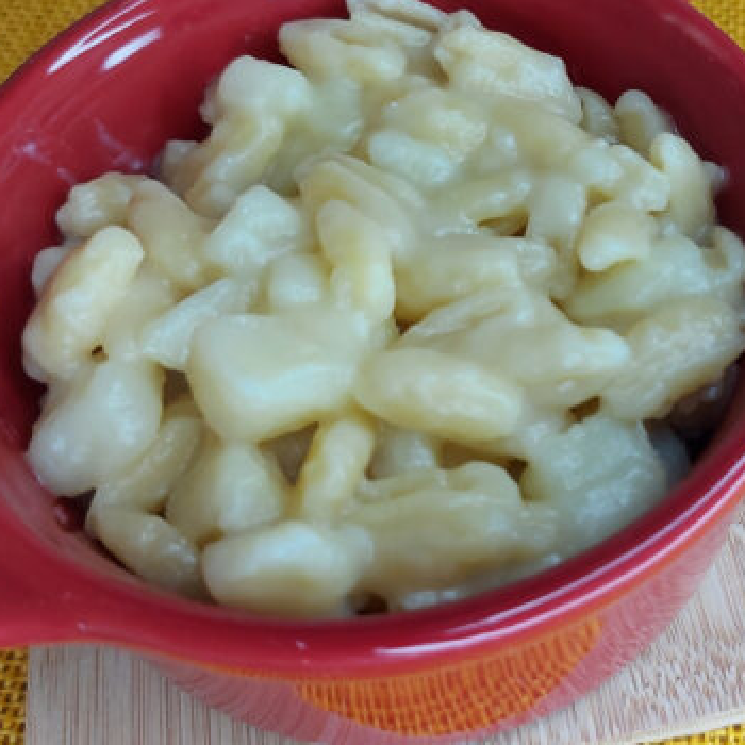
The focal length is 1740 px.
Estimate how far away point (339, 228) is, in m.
0.18
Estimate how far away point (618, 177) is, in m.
0.20
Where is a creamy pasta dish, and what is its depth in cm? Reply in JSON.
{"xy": [382, 320], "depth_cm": 18.5}
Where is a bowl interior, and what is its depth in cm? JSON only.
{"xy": [245, 11], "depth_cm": 21.4}
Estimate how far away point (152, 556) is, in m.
0.17
